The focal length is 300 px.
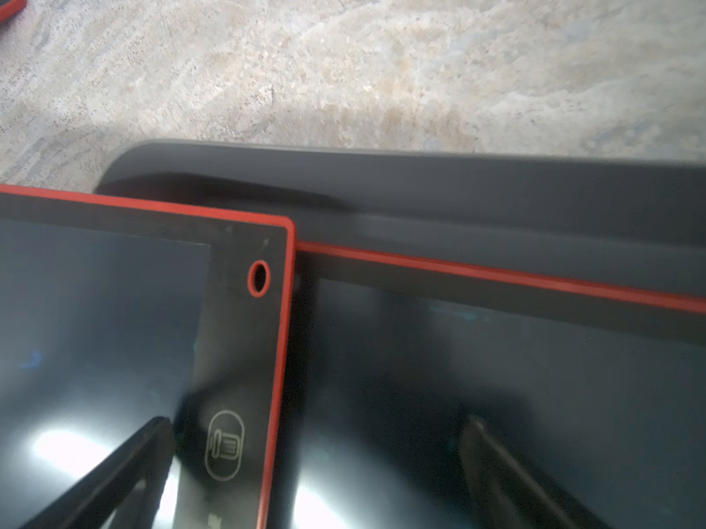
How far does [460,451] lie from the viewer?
0.306ft

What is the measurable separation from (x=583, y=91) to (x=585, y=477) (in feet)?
0.385

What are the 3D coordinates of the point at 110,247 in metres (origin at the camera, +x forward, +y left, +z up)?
(0.096, 0.086, 0.005)

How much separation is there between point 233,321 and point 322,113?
9.4cm

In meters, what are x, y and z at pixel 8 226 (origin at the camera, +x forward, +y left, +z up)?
(0.098, 0.131, 0.013)

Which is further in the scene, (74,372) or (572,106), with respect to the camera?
(572,106)

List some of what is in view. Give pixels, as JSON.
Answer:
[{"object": "storage box", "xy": [443, 183]}]

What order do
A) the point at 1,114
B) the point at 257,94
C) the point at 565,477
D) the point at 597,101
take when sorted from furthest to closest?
1. the point at 1,114
2. the point at 257,94
3. the point at 597,101
4. the point at 565,477

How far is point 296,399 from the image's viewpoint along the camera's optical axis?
99mm

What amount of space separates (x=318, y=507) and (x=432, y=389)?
0.050 metres

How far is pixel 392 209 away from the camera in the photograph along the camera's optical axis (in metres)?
0.103

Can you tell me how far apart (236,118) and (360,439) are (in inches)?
5.56

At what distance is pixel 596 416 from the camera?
8.9cm

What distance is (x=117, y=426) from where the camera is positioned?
0.089 metres

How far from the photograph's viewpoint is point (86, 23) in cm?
16.7

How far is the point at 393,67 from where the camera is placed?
13.0cm

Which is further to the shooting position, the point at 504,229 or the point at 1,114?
the point at 1,114

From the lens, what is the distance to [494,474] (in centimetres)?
7.9
